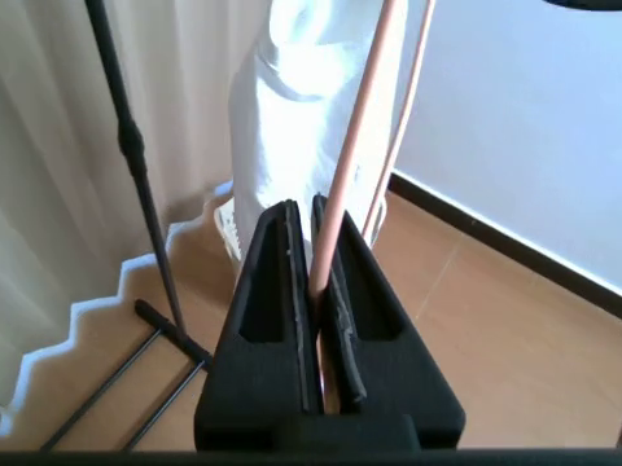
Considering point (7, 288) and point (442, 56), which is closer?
point (7, 288)

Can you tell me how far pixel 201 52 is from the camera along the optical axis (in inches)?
39.39

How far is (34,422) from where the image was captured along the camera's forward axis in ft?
3.354

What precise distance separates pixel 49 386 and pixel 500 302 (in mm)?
1413

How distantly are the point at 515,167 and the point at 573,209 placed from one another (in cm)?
21.6

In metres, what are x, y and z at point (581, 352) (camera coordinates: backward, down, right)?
(-1.365, 0.373, 0.834)

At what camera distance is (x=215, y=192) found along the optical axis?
1.492 metres

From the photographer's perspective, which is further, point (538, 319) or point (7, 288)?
point (538, 319)

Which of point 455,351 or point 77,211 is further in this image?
point 455,351

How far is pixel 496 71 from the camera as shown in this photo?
4.214 feet

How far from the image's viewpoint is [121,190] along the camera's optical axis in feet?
3.432

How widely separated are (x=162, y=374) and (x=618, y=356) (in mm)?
1383

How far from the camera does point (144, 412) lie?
3.533 feet

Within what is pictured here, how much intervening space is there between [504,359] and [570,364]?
0.657ft

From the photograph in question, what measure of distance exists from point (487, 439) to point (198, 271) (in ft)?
3.213

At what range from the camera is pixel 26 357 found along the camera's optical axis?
3.519ft

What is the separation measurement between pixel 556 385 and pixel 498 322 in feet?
0.747

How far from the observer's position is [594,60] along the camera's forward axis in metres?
1.128

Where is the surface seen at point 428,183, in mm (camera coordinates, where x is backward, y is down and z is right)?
(-1677, -193, 452)

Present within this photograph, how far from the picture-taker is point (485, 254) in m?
1.580

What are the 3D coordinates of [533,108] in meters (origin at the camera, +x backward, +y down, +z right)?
(-1.288, -0.368, 0.650)
